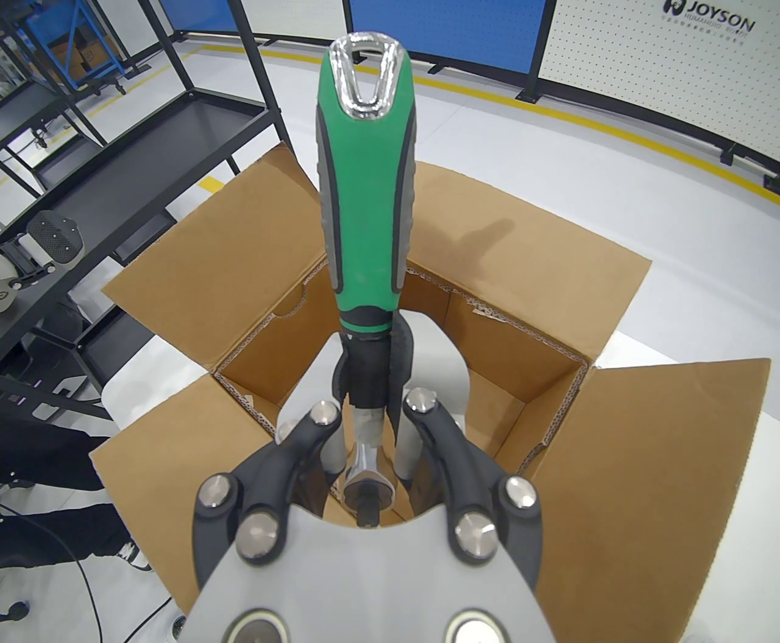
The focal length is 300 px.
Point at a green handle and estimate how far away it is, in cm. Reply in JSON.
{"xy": [364, 139], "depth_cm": 7.7}
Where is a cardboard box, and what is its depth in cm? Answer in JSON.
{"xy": [635, 467], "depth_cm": 17.7}
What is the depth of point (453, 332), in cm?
39.0
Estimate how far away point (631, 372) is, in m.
0.23
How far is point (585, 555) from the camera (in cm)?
16.3
